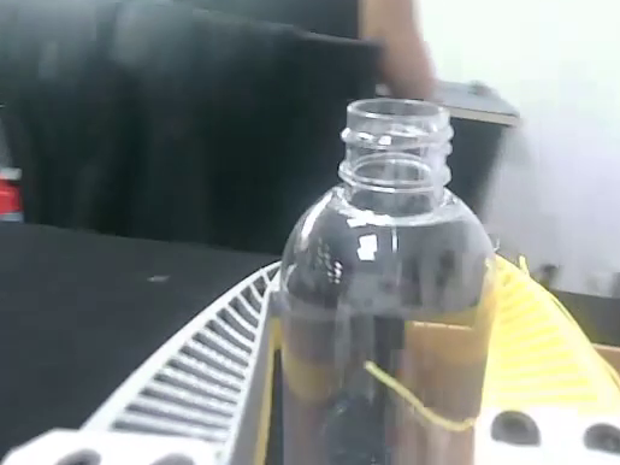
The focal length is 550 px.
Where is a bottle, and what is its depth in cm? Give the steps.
Pixel: (387, 265)
Edges: (281, 281), (491, 281)
Size in the image = 491 - 281 = 210 px
Real size ≈ 4.0 cm
Depth = focal length × real size / size in the image = 550 × 4.0 / 210 = 10.5 cm
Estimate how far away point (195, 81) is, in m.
0.57
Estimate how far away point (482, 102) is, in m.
1.74
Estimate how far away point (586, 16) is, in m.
1.65
